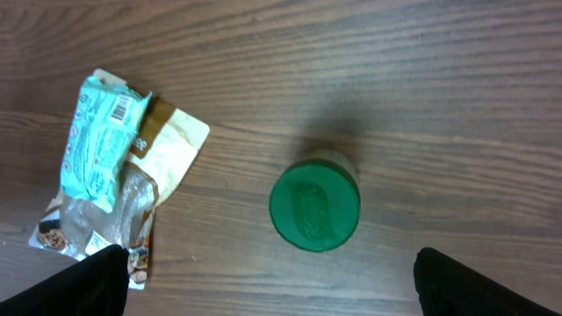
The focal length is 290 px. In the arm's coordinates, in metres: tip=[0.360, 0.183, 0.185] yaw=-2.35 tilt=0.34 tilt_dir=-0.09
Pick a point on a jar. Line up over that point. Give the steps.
Jar: pixel (313, 206)
Going straight down, the gripper lands at: (313, 181)
Offset right in the image ≈ 0.001 m
Offset up in the image ≈ -0.018 m
Image right, in the arm's axes = (cos(yaw), sin(yaw)) = (cos(-2.35), sin(-2.35)) = (-0.703, -0.711)
Image up, in the arm's axes = (-sin(yaw), cos(yaw)) = (0.711, -0.703)
Move = offset right · image right + offset up · image up = 0.001 · (-0.703, -0.711) + (-0.018) · (0.711, -0.703) = (-0.014, 0.012) m
Target = tip + move = (0.360, 0.183) + (-0.014, 0.012) = (0.346, 0.195) m
Length of the move = √((-0.014)² + 0.012²) = 0.018 m
Lined up before moving (within 0.02 m)? 0.018 < 0.02, so yes
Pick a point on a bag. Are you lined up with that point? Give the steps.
Bag: pixel (111, 183)
Going straight down, the gripper lands at: (313, 181)
Offset right in the image ≈ -0.205 m
Offset up in the image ≈ -0.024 m
Image right, in the arm's axes = (cos(yaw), sin(yaw)) = (cos(-2.35), sin(-2.35)) = (-0.703, -0.711)
Image up, in the arm's axes = (-sin(yaw), cos(yaw)) = (0.711, -0.703)
Move = offset right · image right + offset up · image up = -0.205 · (-0.703, -0.711) + (-0.024) · (0.711, -0.703) = (0.127, 0.163) m
Target = tip + move = (0.360, 0.183) + (0.127, 0.163) = (0.487, 0.346) m
Length of the move = √(0.127² + 0.163²) = 0.207 m
Lined up (within 0.02 m)? 0.207 ≥ 0.02, so no
